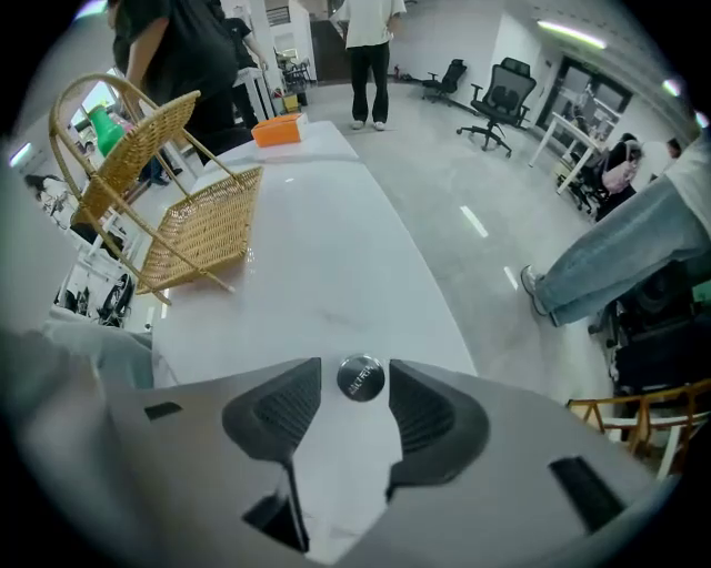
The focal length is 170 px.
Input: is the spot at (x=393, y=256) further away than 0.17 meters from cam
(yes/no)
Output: Yes
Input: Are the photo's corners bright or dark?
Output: Dark, from the fisheye view
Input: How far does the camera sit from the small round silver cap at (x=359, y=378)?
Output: 0.097 meters
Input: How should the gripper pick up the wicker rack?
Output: Gently, by its curved frame
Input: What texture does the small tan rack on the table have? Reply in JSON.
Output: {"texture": "woven"}
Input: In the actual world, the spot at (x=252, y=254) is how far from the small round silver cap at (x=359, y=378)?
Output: 0.244 meters
